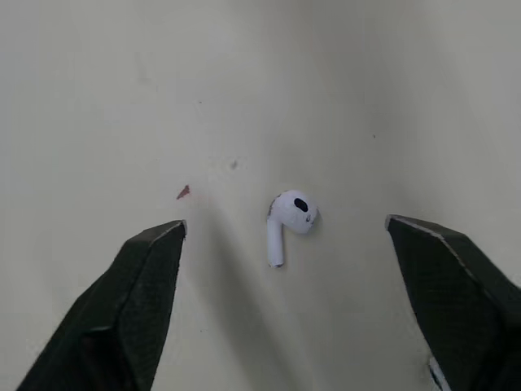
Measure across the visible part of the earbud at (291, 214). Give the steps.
Physical size ≈ 2.5 cm
Edges: (267, 246), (306, 196)
Apparent size = √((306 − 267)² + (246 − 196)²) = 63 px
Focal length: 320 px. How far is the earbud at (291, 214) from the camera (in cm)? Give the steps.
Distance = focal length × physical size ÷ apparent size = 320 × 2.5 ÷ 63 = 12.7 cm
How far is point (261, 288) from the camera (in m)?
0.13
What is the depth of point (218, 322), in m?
0.13
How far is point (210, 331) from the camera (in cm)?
12.7
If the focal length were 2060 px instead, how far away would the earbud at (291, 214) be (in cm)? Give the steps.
Distance = focal length × physical size ÷ apparent size = 2060 × 2.5 ÷ 63 = 81.7 cm
